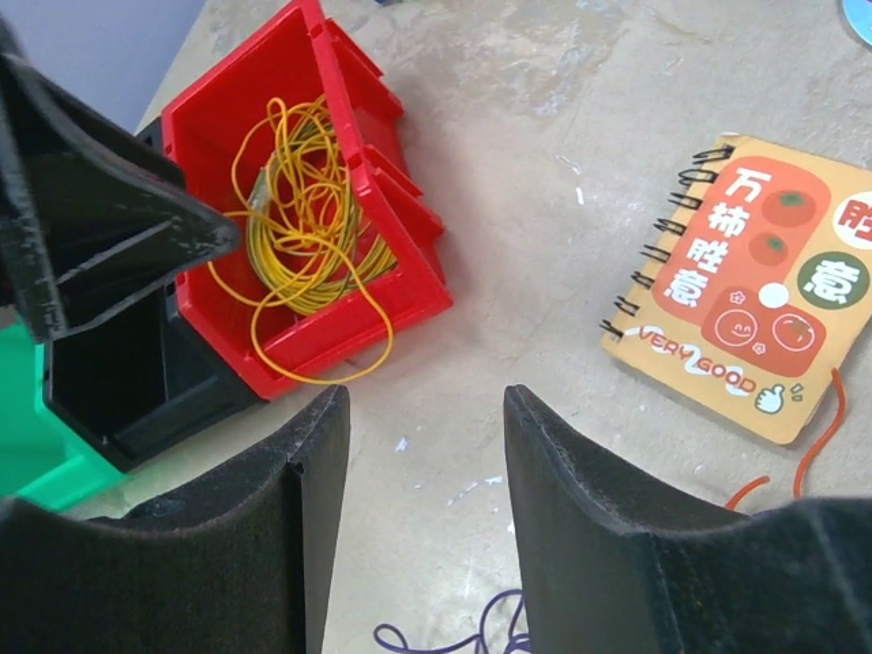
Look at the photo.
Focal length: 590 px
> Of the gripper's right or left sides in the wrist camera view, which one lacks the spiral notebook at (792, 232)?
Left.
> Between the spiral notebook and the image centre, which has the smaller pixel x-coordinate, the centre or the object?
The centre.
